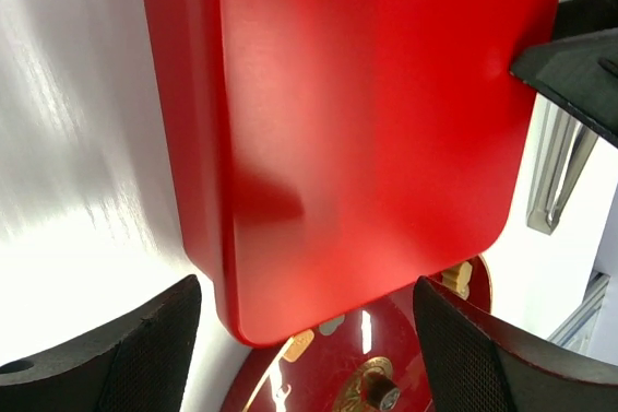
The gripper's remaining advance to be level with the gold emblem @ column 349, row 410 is 3 centimetres.
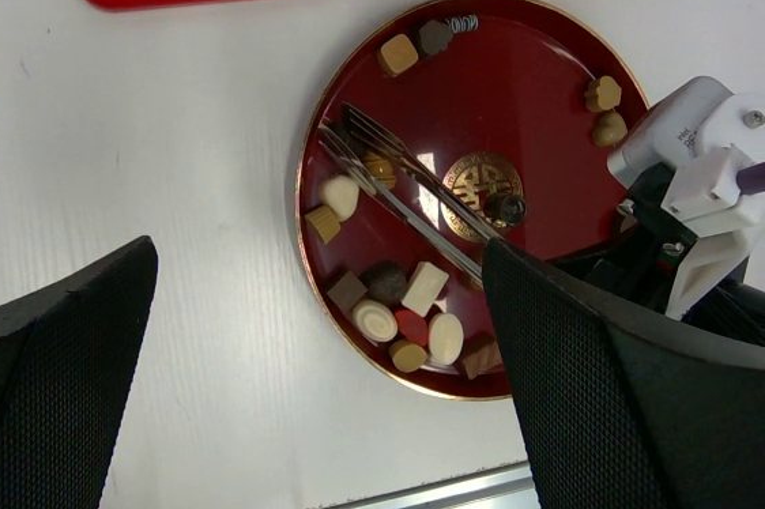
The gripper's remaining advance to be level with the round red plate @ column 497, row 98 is 24 centimetres.
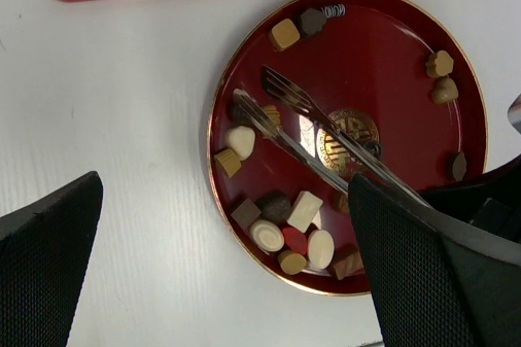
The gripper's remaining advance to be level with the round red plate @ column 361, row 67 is 24 centimetres.
